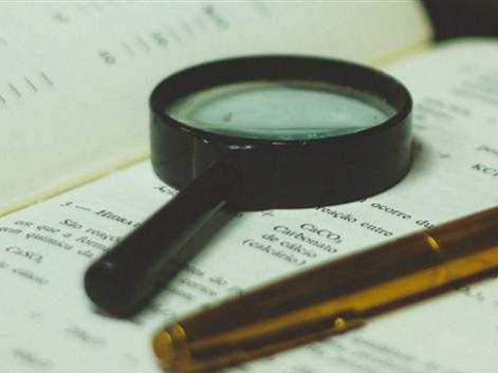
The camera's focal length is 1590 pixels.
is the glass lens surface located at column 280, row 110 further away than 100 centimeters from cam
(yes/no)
no

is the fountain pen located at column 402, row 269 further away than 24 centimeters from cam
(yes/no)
yes

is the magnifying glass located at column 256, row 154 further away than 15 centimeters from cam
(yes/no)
yes

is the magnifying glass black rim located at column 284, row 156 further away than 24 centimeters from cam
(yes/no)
yes

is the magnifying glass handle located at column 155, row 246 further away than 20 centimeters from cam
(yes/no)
yes

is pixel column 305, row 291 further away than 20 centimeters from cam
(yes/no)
yes

